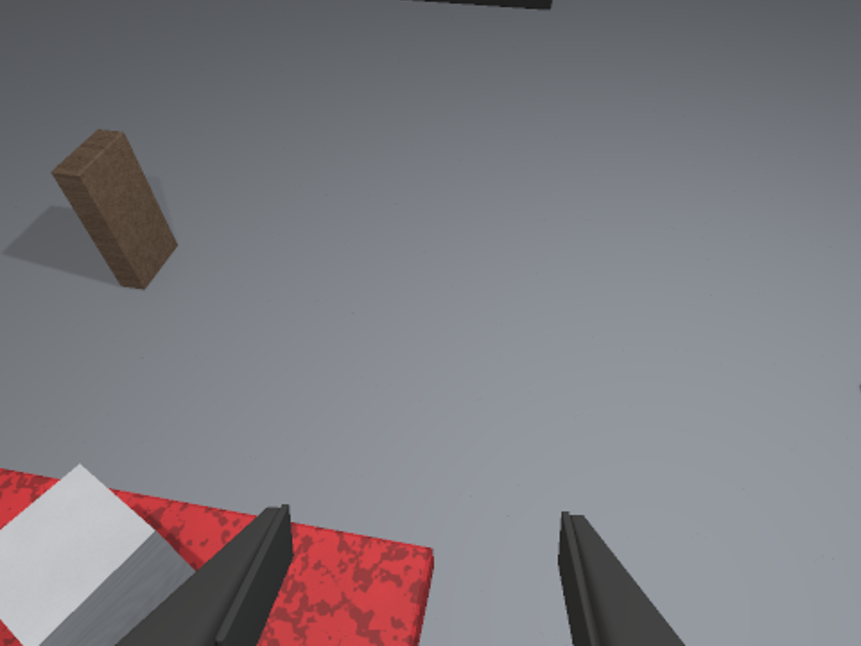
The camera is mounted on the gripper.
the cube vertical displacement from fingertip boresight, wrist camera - Down: 7.8 centimetres.
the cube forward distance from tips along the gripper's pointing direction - 7.2 centimetres.
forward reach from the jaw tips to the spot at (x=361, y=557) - 12.1 centimetres.
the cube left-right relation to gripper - Left.
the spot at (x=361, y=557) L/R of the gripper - Left.
